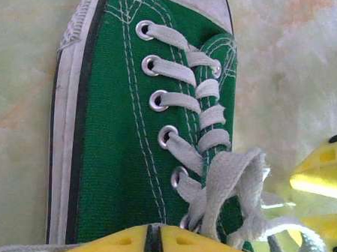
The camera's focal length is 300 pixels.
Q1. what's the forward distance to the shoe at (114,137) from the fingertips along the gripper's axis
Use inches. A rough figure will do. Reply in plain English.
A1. Estimated 1in.

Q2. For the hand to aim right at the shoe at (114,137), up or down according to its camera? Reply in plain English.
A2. It's up.

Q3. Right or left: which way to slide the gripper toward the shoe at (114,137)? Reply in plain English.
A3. Left!

